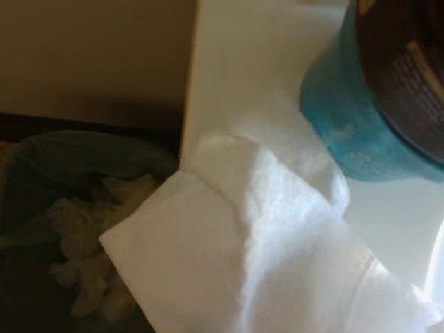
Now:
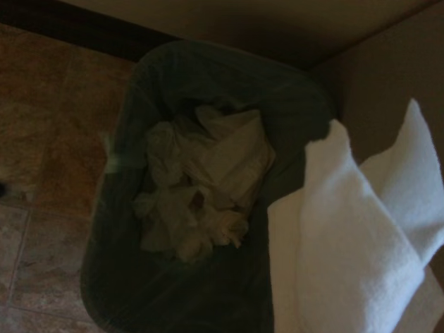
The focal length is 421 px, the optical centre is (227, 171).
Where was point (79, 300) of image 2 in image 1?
out of view
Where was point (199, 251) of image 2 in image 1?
[124, 309]
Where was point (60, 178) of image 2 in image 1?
hidden
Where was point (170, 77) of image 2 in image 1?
[43, 163]
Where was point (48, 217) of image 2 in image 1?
out of view
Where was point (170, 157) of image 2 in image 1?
[75, 228]
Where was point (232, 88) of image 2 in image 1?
[98, 163]
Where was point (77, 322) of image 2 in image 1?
out of view
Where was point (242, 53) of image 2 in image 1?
[92, 135]
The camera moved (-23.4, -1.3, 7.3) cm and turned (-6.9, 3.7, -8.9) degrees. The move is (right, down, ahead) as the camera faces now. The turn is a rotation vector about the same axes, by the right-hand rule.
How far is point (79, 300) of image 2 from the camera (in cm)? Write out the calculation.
Match in image 1: out of view, so can't triangulate
Depth ≈ 85.3 cm
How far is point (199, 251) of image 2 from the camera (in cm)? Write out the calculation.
Match in image 1: (124, 309)
Lens distortion: small
With the camera's turn undone = (124, 309) rotated by (6.9, -3.7, 8.9) degrees = (82, 238)
Parallax in x = 82 - 199 = -117 px
Pixels from centre = 82 - 227 = -145 px
Depth = (focal length · move right - pixels from centre · move ahead) / parallax = (421 · (-23.4) - (-145) · 7.3) / (-117) = (-9851.4 - (-1058.5)) / (-117) = -8792.9 / (-117) = 75.2 cm
